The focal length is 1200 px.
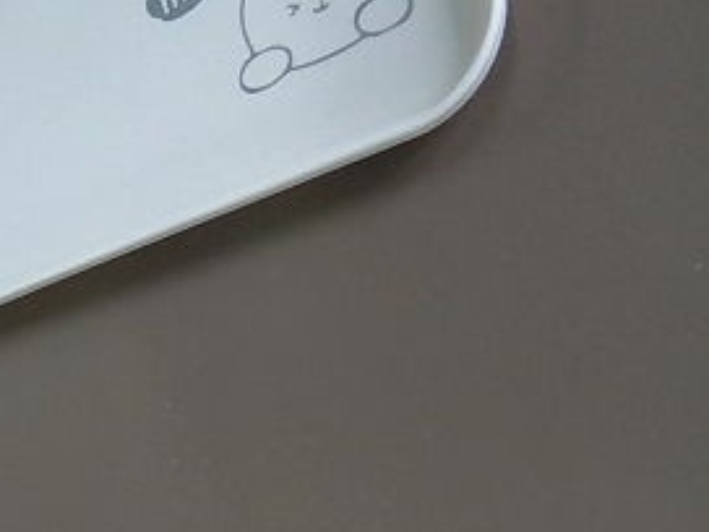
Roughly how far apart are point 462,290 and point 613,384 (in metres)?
0.05

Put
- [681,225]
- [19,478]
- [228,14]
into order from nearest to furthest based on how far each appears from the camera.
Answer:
[681,225], [228,14], [19,478]

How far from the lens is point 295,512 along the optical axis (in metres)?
0.36

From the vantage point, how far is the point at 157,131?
39.5cm

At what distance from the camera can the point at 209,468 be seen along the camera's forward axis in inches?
14.78

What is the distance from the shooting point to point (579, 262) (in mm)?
328

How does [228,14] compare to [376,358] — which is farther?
[228,14]

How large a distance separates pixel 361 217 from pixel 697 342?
0.10 m

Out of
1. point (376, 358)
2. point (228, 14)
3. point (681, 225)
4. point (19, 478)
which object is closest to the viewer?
point (681, 225)

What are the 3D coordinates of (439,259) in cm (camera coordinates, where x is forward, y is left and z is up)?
(34.7, -2.4, 0.2)

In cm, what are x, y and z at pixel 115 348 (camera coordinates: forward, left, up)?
(39.8, 8.0, -2.7)

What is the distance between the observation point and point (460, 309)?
1.124ft

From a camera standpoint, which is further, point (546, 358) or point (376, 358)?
point (376, 358)

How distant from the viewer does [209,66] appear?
0.39 m

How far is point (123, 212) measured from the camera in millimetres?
397

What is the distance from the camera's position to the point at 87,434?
40.0 cm

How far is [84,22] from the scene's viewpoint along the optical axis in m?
0.41

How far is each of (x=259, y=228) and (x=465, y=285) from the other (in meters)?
0.07

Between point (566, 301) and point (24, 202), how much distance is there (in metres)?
0.20

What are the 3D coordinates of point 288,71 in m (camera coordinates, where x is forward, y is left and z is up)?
(0.373, 0.021, 0.059)
